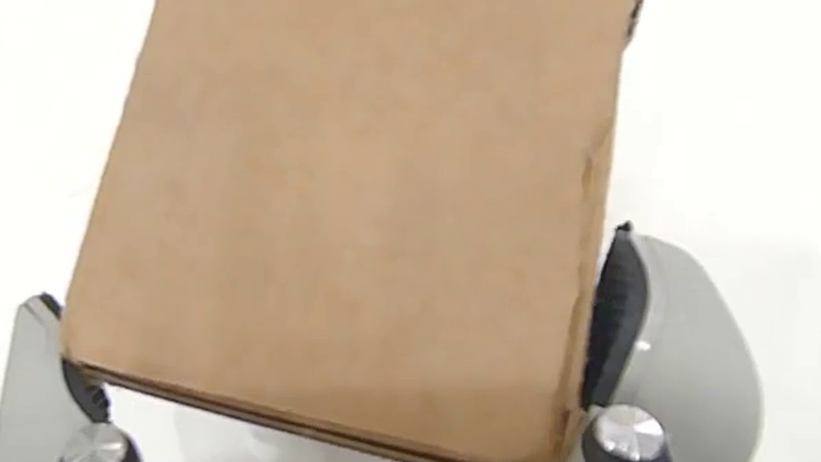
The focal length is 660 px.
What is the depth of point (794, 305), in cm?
16.1
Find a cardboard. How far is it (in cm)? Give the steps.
Location: (350, 210)
Opposite edges: (108, 156), (602, 233)
Apparent span = sqrt((602 - 108)^2 + (233 - 156)^2) = 500 px
Physical span: about 7.7 cm
Depth = focal length * physical span / apparent span = 660 * 7.7 / 500 = 10.2 cm
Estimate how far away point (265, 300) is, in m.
0.095
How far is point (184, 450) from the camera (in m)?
0.177
